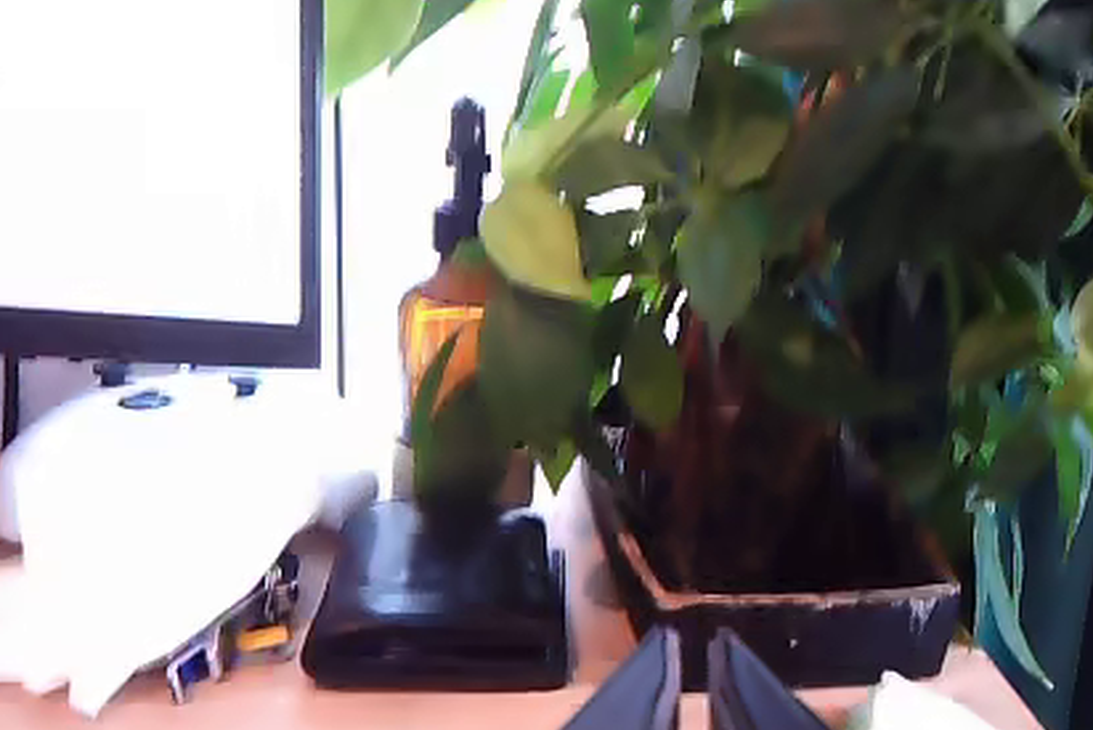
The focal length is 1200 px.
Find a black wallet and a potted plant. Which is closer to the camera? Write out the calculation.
Black wallet: at (447, 598), depth: about 44.2 cm
Potted plant: at (900, 107), depth: about 37.0 cm
Depths: 37.0 < 44.2
Closer: potted plant
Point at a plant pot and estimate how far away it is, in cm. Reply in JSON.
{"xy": [818, 638], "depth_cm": 43.8}
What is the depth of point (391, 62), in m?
0.46
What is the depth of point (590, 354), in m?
0.42
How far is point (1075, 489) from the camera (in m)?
0.45
